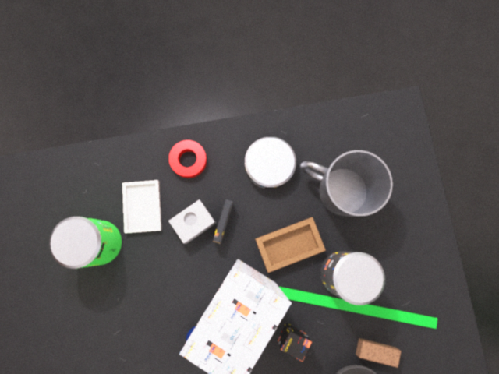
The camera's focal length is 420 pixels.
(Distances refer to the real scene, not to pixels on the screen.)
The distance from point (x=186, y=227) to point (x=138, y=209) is 9.7 centimetres.
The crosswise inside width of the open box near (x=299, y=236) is 4.1 centimetres.
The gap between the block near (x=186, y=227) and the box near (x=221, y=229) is 0.7 centimetres.
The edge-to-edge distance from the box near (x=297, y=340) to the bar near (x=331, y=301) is 3.8 centimetres.
